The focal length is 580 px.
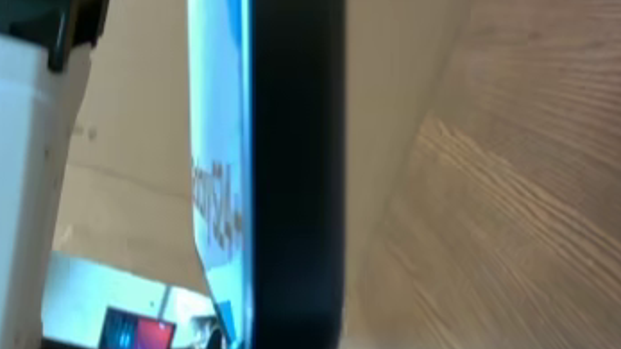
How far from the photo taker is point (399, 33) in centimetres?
82.8

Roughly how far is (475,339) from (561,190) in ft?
0.497

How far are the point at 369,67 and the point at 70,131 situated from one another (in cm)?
63.1

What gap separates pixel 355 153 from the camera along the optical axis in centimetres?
86.2

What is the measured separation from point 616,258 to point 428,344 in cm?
25.2

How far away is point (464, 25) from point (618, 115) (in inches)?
15.11

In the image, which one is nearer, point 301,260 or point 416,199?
point 301,260

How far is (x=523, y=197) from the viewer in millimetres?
539

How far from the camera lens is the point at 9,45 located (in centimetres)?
20.7

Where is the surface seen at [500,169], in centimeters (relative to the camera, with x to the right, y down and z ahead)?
(18.3, -0.3, 59.8)

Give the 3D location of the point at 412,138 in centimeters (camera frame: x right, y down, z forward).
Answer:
(14.2, -4.9, 86.3)

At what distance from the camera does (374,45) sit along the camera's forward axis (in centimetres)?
82.8

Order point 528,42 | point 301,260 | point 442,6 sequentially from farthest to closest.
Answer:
point 442,6 > point 528,42 > point 301,260

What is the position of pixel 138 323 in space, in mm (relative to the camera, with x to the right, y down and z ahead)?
(-965, 832, 3116)

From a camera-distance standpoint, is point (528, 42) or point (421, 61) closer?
point (528, 42)

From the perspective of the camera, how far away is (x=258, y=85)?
0.161ft

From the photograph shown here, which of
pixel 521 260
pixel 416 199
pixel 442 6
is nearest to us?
pixel 521 260

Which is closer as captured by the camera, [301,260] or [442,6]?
[301,260]

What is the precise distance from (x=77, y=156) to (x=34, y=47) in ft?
2.133

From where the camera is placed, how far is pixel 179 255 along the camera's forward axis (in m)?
0.871

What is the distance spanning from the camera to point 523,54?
630mm

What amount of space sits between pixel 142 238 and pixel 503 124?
1.734 ft

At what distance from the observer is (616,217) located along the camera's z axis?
1.389ft
